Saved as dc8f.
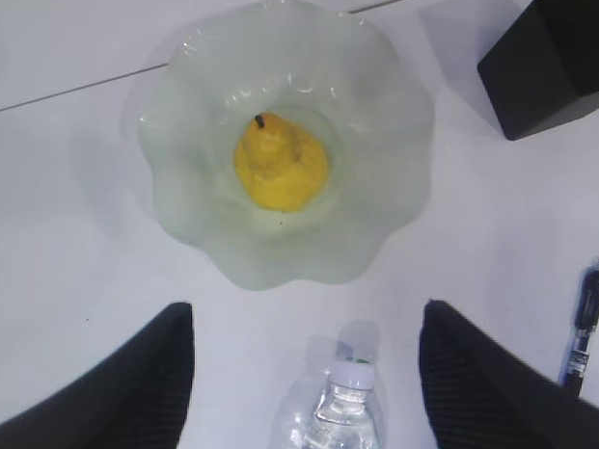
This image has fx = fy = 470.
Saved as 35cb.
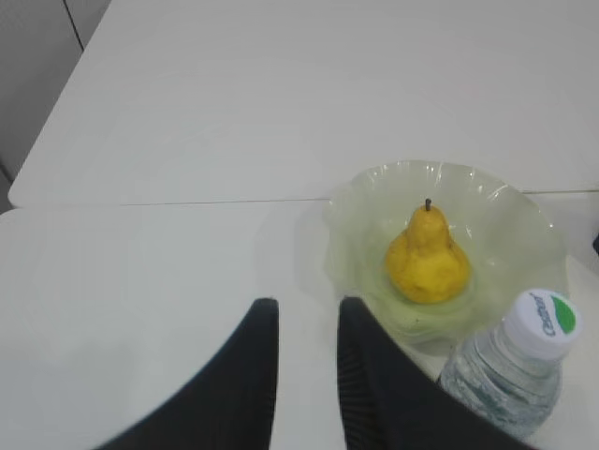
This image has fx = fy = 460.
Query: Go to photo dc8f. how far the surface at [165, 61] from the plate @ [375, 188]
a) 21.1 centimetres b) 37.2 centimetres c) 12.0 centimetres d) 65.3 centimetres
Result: a)
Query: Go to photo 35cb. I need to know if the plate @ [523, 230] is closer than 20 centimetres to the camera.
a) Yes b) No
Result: b)
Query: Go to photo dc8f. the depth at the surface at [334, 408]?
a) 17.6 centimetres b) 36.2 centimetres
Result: b)
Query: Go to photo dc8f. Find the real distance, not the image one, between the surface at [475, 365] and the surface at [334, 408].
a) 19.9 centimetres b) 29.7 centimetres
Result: b)
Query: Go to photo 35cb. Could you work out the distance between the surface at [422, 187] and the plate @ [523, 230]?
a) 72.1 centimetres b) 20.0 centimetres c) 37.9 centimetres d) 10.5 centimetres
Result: d)
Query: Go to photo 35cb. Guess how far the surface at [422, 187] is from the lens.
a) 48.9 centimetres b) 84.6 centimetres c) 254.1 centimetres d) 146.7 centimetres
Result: a)
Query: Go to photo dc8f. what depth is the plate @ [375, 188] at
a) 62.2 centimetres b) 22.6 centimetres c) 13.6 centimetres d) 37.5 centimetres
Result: d)
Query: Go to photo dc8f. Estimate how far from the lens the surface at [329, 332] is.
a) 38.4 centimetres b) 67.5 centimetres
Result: a)
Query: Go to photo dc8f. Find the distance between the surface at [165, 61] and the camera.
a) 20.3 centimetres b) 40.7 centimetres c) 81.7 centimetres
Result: b)
